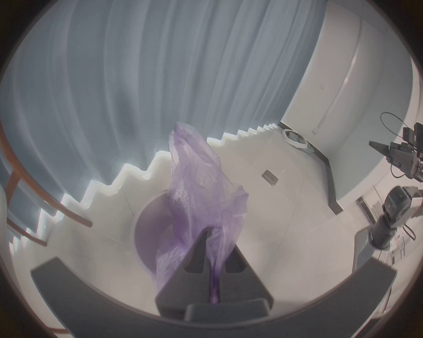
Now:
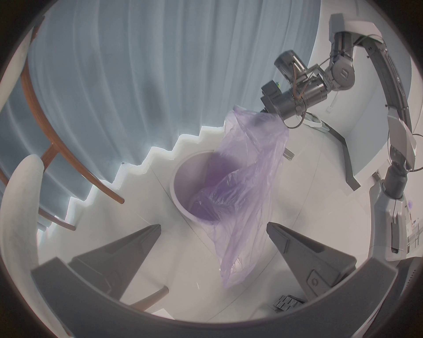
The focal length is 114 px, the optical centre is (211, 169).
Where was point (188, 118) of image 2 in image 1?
[166, 134]
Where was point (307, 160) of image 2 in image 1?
[291, 184]
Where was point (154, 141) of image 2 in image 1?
[127, 158]
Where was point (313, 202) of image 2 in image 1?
[294, 231]
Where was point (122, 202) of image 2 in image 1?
[90, 225]
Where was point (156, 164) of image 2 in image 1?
[128, 185]
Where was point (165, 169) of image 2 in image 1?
[136, 192]
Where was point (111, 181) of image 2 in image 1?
[79, 200]
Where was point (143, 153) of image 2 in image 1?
[114, 172]
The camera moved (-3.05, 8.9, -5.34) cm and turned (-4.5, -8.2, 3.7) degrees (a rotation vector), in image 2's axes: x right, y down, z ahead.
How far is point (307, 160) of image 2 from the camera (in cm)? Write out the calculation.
Same point in image 1: (291, 184)
Lens distortion: too large to triangulate
Estimated depth: about 75.6 cm
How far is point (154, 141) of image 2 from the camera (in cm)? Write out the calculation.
Same point in image 1: (127, 158)
Lens distortion: too large to triangulate
Estimated depth: about 60.2 cm
